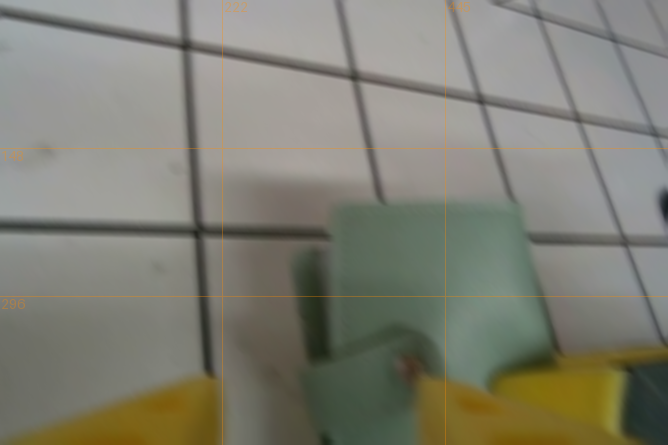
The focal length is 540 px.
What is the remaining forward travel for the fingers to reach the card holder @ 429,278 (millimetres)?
70
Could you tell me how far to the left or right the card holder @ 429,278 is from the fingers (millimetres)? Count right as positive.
35
